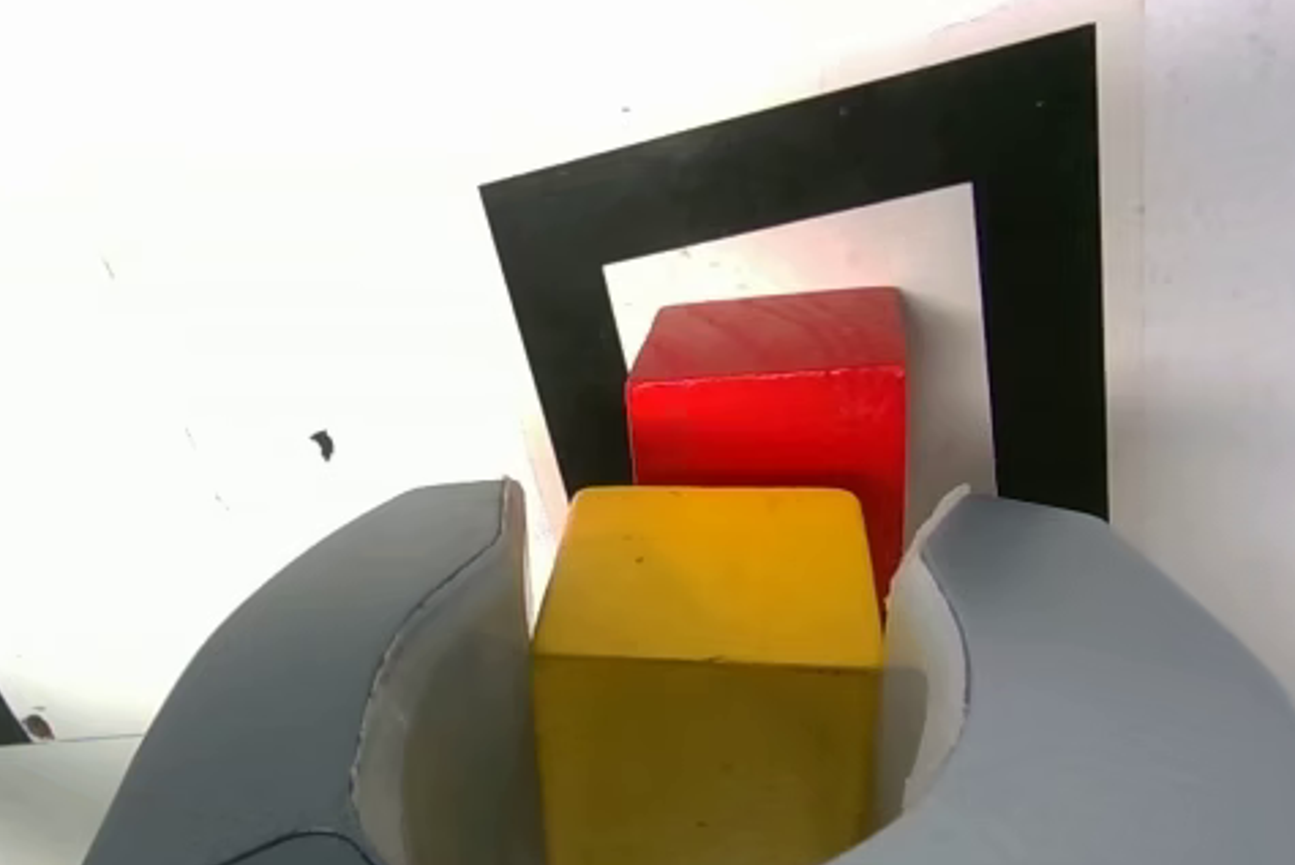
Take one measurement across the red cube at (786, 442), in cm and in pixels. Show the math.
Real size ~ 4.0 cm
Opposite edges: (631, 442), (909, 442)
Size in the image = 909 - 631 = 278 px
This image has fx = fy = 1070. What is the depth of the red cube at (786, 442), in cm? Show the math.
Depth = focal length * real size / size in the image = 1070 * 4.0 / 278 = 15.4 cm
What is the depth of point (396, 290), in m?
0.200
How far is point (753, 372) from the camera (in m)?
0.155
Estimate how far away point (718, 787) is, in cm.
12.3
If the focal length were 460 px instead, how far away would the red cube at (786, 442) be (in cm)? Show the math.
Depth = focal length * real size / size in the image = 460 * 4.0 / 278 = 6.6 cm
